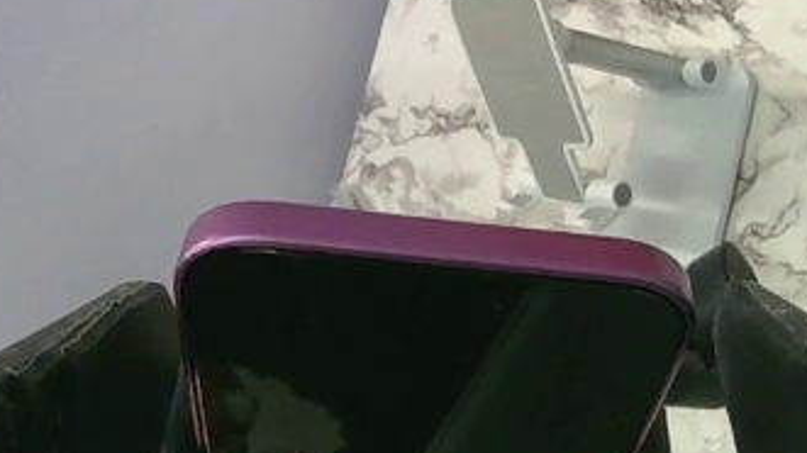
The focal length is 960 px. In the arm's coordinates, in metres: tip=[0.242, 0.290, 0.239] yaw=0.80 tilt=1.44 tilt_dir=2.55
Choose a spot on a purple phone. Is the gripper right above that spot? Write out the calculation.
Purple phone: at (425, 395)
Where the gripper would land: (440, 309)
Offset right in the picture ≈ -0.003 m
Offset up in the picture ≈ -0.013 m
Picture right, in the arm's axes = (cos(yaw), sin(yaw)) = (cos(0.80), sin(0.80)) = (0.697, 0.717)
Picture up, in the arm's axes = (-sin(yaw), cos(yaw)) = (-0.717, 0.697)
Move = offset right * picture right + offset up * picture up = -0.003 * (0.697, 0.717) + (-0.013) * (-0.717, 0.697) = (0.007, -0.011) m
Goal = tip + move = (0.242, 0.290) + (0.007, -0.011) = (0.249, 0.279) m
Distance to move = sqrt(0.007^2 + (-0.011)^2) = 0.013 m
Lined up (within 0.02 m)? 0.013 < 0.02, so yes
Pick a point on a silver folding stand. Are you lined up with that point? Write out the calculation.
Silver folding stand: at (669, 196)
Where the gripper would land: (440, 309)
Offset right in the picture ≈ -0.141 m, after correcting for the viewing angle (in raw pixels, the point is right of the landing spot)
Offset up in the picture ≈ 0.136 m
Picture right, in the arm's axes = (cos(yaw), sin(yaw)) = (cos(0.80), sin(0.80)) = (0.697, 0.717)
Picture up, in the arm's axes = (-sin(yaw), cos(yaw)) = (-0.717, 0.697)
Move = offset right * picture right + offset up * picture up = -0.141 * (0.697, 0.717) + 0.136 * (-0.717, 0.697) = (-0.196, -0.006) m
Goal = tip + move = (0.242, 0.290) + (-0.196, -0.006) = (0.046, 0.284) m
Distance to move = sqrt((-0.196)^2 + (-0.006)^2) = 0.196 m
Lined up (within 0.02 m)? 0.196 >= 0.02, so no
